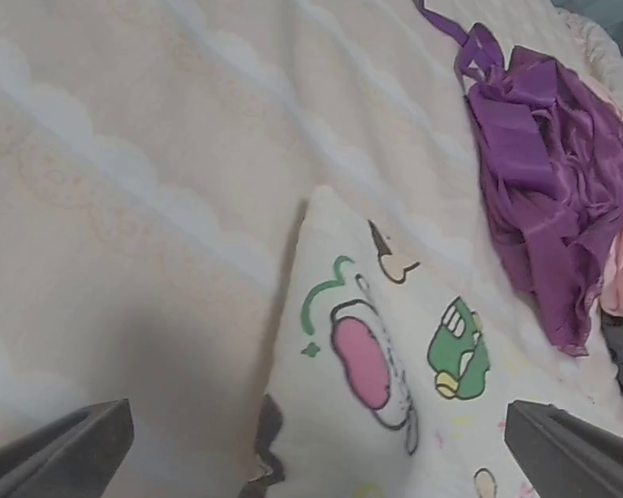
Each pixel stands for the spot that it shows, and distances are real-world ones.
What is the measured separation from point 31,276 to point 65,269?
0.034 ft

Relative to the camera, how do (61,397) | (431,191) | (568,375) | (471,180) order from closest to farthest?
(61,397)
(431,191)
(471,180)
(568,375)

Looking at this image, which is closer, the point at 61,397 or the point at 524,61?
the point at 61,397

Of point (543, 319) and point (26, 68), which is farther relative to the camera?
point (543, 319)

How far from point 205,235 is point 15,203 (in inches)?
2.53

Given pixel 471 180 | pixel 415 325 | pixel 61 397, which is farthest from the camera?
pixel 471 180

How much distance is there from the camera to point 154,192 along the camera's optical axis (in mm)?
136

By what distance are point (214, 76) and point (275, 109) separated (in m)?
0.032

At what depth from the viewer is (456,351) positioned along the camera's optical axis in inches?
7.05

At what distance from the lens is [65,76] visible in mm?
122

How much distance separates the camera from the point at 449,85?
0.298 meters

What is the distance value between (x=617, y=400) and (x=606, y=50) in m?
0.916

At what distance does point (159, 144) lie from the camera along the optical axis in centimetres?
14.1

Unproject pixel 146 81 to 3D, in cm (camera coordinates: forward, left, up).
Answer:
(14.2, 6.4, 6.3)

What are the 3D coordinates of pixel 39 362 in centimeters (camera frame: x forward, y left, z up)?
(10.1, 7.6, -3.3)

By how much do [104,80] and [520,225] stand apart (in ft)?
0.829

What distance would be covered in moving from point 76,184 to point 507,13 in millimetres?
624

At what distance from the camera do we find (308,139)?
7.36 inches

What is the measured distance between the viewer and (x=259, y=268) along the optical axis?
0.155 metres

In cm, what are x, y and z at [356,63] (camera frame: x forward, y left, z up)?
(22.7, -2.6, 11.0)

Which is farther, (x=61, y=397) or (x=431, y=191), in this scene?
(x=431, y=191)

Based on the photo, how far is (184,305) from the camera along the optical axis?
0.441ft

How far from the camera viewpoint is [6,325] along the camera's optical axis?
0.097 metres
